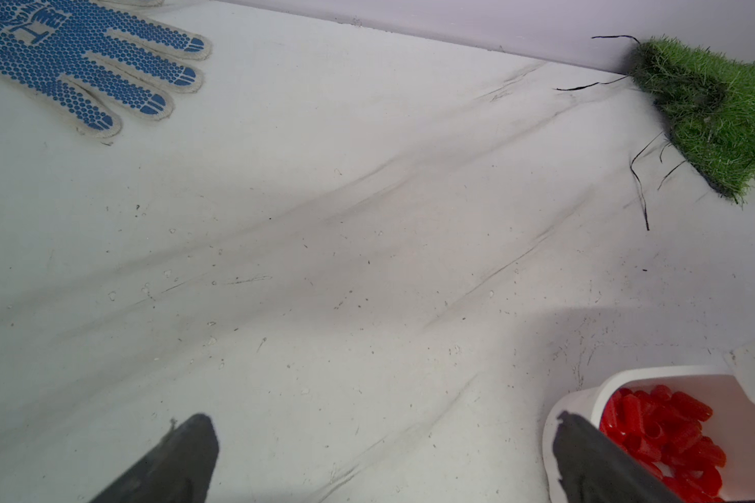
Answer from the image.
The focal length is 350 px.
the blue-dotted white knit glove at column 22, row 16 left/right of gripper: left
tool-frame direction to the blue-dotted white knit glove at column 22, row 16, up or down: up
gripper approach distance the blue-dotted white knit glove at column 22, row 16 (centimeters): 27
